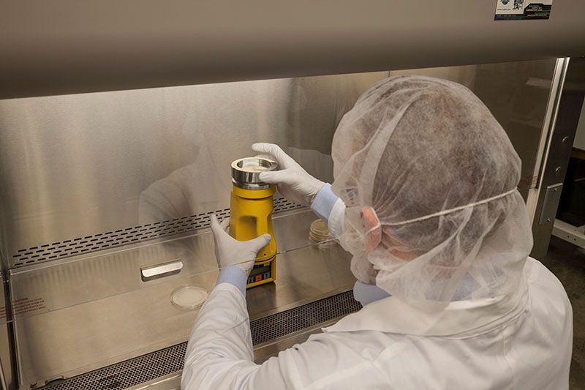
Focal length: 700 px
Question: At what distance from the camera does the white latex glove @ 289,175 appear?
(1) 3.01 m
(2) 0.50 m
(3) 1.65 m
(4) 0.91 m
Answer: 3

Question: I'm curious how long the metal lid @ 251,172 is.
(1) 0.11 m
(2) 0.16 m
Answer: 1

Question: Give the true size of the petri dish @ 188,297 along its longest axis.
(1) 0.39 m
(2) 0.09 m
(3) 0.18 m
(4) 0.84 m
Answer: 2

Question: Say the depth of the petri dish @ 188,297.
(1) 5.96 m
(2) 3.84 m
(3) 2.48 m
(4) 1.60 m
Answer: 4

Question: Tell me the distance from the viewpoint to the metal lid @ 251,172.
(1) 2.24 m
(2) 1.09 m
(3) 1.57 m
(4) 0.76 m
Answer: 3

